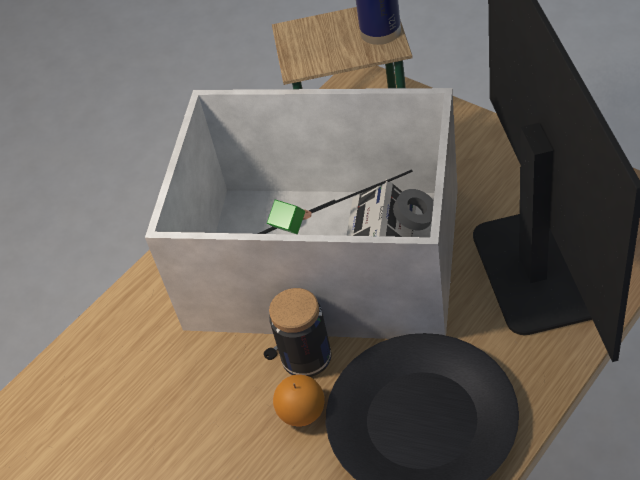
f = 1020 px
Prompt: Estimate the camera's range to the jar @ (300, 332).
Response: 5 feet

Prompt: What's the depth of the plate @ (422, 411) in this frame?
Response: 5 feet

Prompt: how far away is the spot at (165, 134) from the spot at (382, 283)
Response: 6 feet

